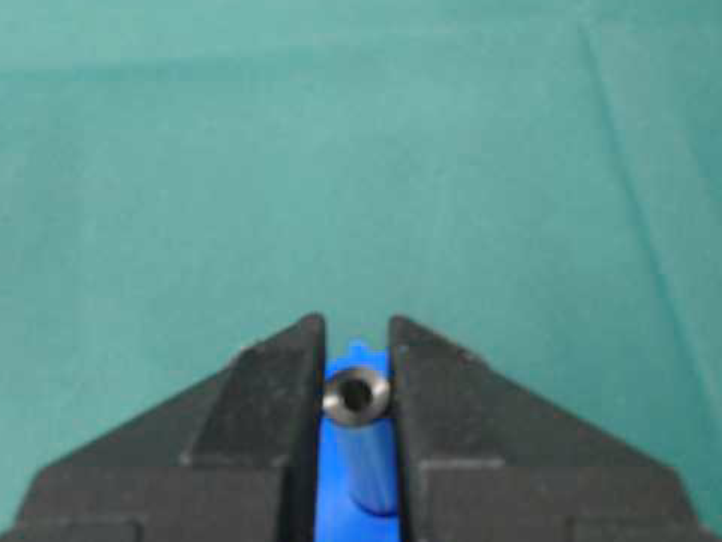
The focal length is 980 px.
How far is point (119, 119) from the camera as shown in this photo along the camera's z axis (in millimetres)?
297

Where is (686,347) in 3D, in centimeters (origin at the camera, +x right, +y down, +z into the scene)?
(8.5, 2.0, 25.4)

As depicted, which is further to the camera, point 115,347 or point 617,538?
point 115,347

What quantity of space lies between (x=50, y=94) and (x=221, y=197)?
0.224 ft

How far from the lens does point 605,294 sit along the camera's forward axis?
0.26 m

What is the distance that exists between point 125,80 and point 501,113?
0.381 feet

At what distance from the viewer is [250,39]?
31.3 centimetres

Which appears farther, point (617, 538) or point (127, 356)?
point (127, 356)

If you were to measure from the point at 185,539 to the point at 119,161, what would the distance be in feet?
0.73

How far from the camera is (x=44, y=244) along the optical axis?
27.3 centimetres

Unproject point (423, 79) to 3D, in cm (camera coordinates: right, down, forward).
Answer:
(1.9, -5.9, 30.4)

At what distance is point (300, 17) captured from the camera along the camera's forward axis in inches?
12.51

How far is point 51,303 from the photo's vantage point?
0.26 metres

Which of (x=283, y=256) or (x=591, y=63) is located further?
(x=591, y=63)

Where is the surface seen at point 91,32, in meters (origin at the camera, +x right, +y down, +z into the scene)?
(-0.086, -0.076, 0.316)

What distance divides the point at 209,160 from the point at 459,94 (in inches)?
3.08

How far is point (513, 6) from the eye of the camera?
0.32 meters

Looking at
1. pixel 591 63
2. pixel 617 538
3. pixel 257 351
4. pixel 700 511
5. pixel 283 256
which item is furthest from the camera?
pixel 591 63

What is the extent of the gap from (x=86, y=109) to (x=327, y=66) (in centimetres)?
7.5

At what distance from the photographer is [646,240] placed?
27.2cm

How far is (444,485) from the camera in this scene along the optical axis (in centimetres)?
9.4

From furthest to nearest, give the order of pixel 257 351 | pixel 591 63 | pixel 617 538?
1. pixel 591 63
2. pixel 257 351
3. pixel 617 538

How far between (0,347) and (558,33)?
19.2 cm
